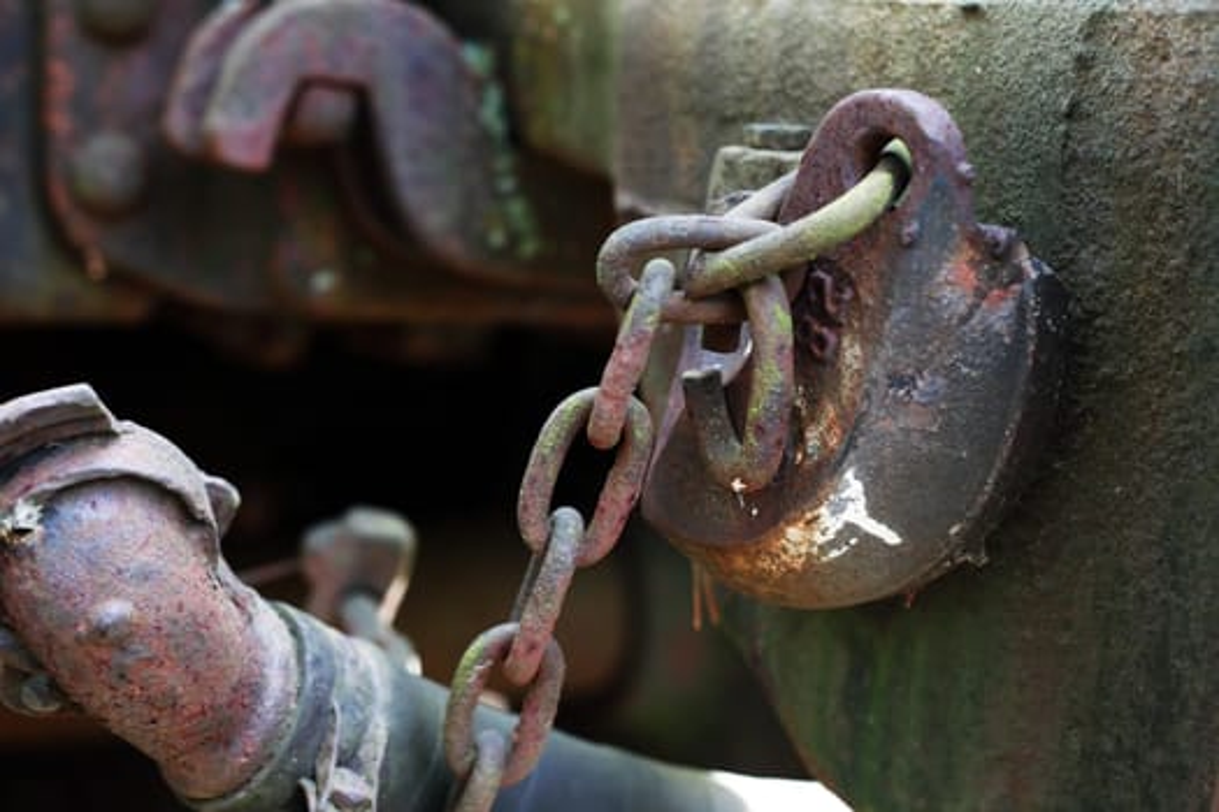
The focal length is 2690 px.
### Pick the nearer of the rusty bolt @ x=107, y=175 and the chain loop @ x=762, y=397. Return JSON.
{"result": "chain loop"}

### Which is closest to the camera between the worn metal fitting @ x=871, y=374 and pixel x=61, y=298? Return JSON.
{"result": "worn metal fitting @ x=871, y=374"}

### Along the viewing direction, how far away is pixel x=549, y=537? Answer in metres. Return JSON.
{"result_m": 0.719}

### Distance from the worn metal fitting @ x=871, y=374 to the rusty bolt @ x=107, y=175? Answer in metres. Return JSON.
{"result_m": 0.530}

### Next, the distance between pixel x=61, y=298 and the chain loop @ x=762, y=397. Answer in metres. Return JSON.
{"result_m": 0.564}

### What is the depth value of pixel x=639, y=105? Answer in metres. Return JSON.
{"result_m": 1.007}

